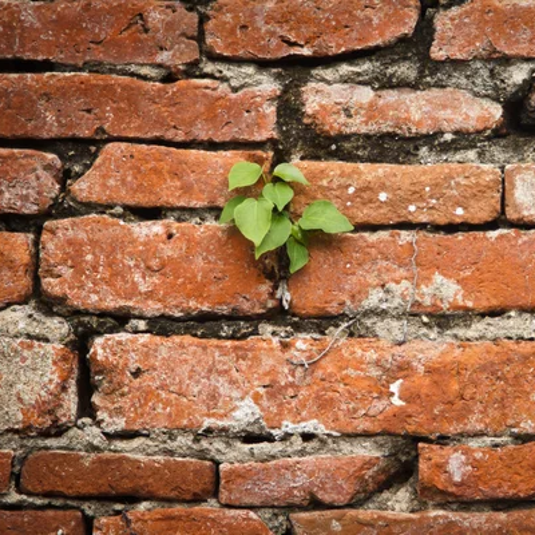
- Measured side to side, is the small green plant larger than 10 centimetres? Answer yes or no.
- No
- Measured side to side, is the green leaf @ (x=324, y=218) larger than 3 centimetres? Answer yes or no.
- No
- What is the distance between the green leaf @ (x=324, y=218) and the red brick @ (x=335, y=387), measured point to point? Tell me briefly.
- Approximately 8.0 centimetres.
